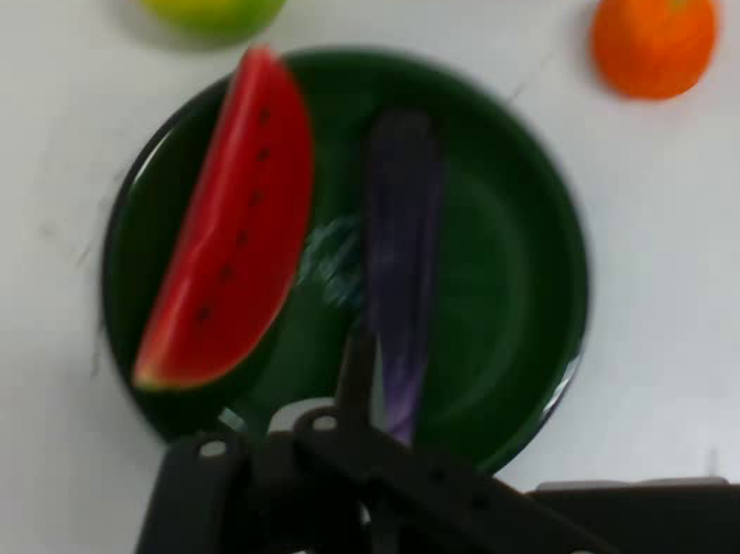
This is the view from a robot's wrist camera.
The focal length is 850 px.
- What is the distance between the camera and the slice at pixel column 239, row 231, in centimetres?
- Close to 34.5 cm.
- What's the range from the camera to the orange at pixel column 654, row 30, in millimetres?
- Roughly 392 mm from the viewpoint.
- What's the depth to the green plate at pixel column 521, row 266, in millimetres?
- Roughly 403 mm.
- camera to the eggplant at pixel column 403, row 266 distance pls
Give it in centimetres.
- 37.9 cm.
